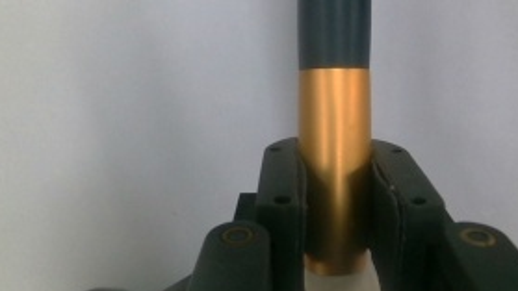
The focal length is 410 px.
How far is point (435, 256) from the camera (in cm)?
6.9
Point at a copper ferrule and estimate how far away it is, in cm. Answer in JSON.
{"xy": [333, 88], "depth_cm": 7.5}
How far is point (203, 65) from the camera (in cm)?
14.1
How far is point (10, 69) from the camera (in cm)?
14.5
